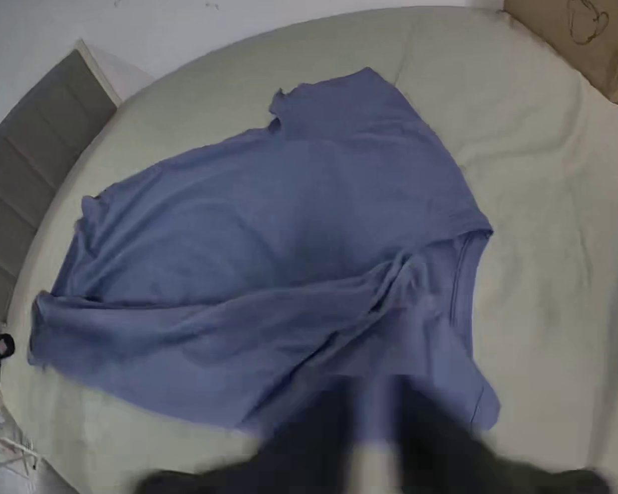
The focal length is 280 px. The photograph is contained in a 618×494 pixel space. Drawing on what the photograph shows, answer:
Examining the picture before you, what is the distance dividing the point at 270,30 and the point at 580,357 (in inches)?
42.08

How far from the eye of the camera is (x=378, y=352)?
16.8 centimetres

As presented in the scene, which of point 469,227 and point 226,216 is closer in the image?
point 469,227

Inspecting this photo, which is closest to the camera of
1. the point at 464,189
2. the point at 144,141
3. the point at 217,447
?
the point at 217,447

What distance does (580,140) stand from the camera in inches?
8.59

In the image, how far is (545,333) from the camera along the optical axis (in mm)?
150

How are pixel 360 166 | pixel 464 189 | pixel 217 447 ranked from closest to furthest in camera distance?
pixel 217 447
pixel 464 189
pixel 360 166

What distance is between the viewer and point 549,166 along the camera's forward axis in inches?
8.48

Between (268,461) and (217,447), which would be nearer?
(268,461)

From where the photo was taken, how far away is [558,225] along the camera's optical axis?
0.604ft

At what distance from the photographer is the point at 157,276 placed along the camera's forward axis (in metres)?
0.300

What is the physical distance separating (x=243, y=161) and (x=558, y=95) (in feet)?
1.532

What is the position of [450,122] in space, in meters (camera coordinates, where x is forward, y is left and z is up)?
(0.287, -0.161, 0.153)

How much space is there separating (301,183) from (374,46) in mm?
396

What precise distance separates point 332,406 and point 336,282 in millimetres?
138

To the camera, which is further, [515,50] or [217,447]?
[515,50]

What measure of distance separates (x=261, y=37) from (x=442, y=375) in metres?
0.970

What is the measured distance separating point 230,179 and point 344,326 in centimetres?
23.4

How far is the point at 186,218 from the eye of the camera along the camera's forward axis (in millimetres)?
327

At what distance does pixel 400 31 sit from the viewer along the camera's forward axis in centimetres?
49.3

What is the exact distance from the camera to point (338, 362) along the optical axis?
0.173 m

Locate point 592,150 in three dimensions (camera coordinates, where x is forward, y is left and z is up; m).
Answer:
(0.207, -0.329, 0.128)

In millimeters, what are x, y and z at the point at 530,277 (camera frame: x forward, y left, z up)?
(175, -172, -22)
